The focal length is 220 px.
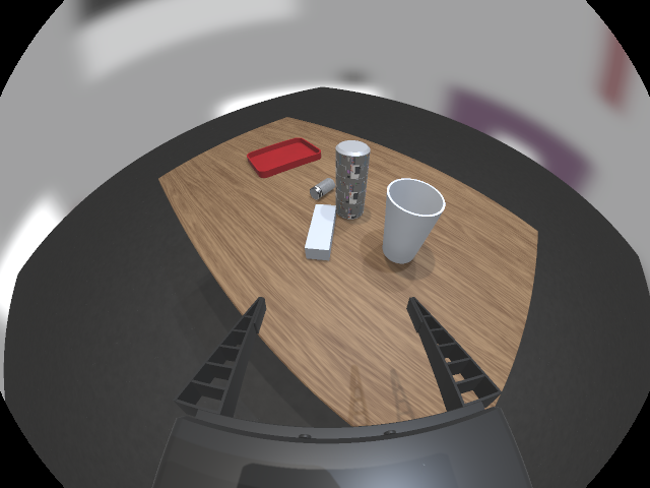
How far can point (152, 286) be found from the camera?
1.24 meters

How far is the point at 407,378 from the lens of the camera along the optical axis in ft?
0.73

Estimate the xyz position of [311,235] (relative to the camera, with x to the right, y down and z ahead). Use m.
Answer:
(-0.021, -0.013, 0.343)

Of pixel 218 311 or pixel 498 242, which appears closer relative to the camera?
pixel 498 242

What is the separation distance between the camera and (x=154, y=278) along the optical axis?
4.225ft

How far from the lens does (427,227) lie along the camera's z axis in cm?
25.9

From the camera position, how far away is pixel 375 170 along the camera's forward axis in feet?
1.68

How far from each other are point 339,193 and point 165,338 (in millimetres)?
1349

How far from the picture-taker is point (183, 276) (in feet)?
4.28

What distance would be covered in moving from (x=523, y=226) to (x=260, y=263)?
588 mm

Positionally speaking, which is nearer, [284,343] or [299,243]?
[284,343]

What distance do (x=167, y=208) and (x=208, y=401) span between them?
1803 millimetres

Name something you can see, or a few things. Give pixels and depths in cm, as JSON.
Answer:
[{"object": "battery", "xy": [322, 188], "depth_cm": 42.7}, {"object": "block", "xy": [321, 233], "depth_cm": 34.5}, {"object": "cup", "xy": [406, 224], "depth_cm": 26.1}, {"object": "tray", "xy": [282, 156], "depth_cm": 56.7}, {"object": "can", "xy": [351, 178], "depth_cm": 32.9}]

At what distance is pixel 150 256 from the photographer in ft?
4.65

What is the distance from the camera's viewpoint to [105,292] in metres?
1.18

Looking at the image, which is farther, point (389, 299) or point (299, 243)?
point (299, 243)

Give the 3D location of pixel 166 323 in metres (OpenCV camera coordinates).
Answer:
(-0.988, 0.496, 1.072)

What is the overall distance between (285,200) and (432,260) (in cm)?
30.0
